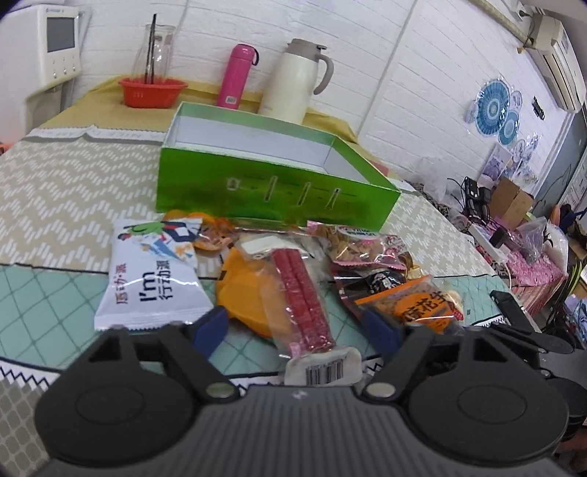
<question>What's the distance from my viewpoint to the spot at pixel column 166, row 297?</question>
<answer>155 mm</answer>
<question>What's the distance from my viewpoint to the spot at pixel column 529, row 280?</question>
<answer>803 mm</answer>
<question>What's the distance from my viewpoint to the spot at pixel column 353, row 90?</question>
<answer>797 mm</answer>
<question>What's the distance from my viewpoint to the spot at pixel column 391, row 264?</question>
<answer>255 mm</answer>
